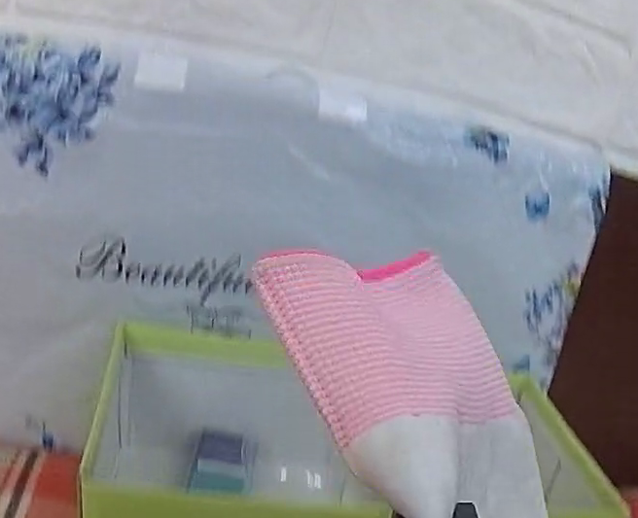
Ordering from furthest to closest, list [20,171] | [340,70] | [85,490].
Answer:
1. [340,70]
2. [20,171]
3. [85,490]

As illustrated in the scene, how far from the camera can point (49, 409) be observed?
45.1 cm

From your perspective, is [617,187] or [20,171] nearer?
[20,171]

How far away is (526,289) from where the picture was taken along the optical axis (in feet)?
1.539

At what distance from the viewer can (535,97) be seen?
1.492 ft

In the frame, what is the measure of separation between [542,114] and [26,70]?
12.75 inches

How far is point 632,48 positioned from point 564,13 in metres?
0.057

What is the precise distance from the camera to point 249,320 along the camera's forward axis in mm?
452

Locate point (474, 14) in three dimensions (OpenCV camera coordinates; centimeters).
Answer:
(9.3, -15.7, 43.2)

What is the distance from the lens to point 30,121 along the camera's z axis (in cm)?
39.2

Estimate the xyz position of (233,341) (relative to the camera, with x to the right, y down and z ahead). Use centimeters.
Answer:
(-5.4, 5.1, 44.8)

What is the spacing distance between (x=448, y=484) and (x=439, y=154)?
319 millimetres

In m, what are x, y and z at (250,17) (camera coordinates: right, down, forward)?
(-0.044, -0.144, 0.417)

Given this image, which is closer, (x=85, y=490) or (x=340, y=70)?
(x=85, y=490)

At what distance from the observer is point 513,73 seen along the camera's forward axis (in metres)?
0.448

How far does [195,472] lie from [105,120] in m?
0.215

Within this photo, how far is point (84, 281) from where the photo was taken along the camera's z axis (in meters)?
0.426

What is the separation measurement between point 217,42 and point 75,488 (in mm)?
281

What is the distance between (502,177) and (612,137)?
9.7cm

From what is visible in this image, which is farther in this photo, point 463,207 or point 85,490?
point 463,207

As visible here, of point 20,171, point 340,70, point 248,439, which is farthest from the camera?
point 248,439

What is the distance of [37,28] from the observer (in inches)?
15.69

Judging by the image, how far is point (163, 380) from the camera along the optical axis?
449mm
